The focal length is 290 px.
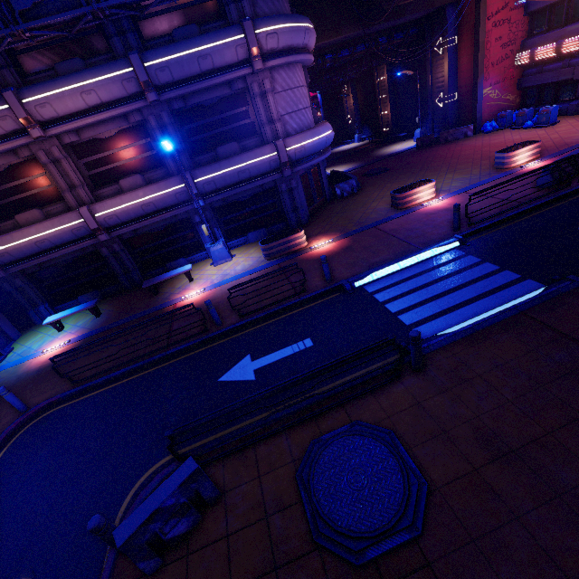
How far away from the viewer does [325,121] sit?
59.8 ft

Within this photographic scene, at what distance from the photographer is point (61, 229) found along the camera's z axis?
13500 millimetres

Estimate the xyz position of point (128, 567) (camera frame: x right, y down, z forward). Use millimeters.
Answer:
(-2704, 4685, 4875)

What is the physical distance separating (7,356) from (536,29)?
130ft

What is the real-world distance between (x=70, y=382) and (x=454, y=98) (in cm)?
3274

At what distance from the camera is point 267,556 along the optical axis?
176 inches

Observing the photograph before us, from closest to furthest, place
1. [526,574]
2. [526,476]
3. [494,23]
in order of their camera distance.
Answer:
1. [526,574]
2. [526,476]
3. [494,23]

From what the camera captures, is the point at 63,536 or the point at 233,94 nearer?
the point at 63,536

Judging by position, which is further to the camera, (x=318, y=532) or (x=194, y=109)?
(x=194, y=109)

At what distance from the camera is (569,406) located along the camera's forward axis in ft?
16.6

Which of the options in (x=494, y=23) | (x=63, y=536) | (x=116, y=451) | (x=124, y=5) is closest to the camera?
(x=63, y=536)

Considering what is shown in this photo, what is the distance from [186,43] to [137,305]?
11567mm

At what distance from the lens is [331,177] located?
2428 centimetres

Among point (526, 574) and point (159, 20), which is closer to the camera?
point (526, 574)

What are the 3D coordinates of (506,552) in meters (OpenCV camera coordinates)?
(2.85, 3.46, 3.81)

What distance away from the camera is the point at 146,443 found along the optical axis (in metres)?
7.19

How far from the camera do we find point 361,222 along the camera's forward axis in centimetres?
1502

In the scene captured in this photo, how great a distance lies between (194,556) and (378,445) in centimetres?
358

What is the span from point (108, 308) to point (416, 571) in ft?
51.5

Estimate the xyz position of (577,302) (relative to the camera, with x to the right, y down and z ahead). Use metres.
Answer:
(6.83, 0.31, 6.87)

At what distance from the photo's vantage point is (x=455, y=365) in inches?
250

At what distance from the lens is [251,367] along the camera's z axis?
27.6ft

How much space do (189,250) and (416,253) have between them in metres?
12.1
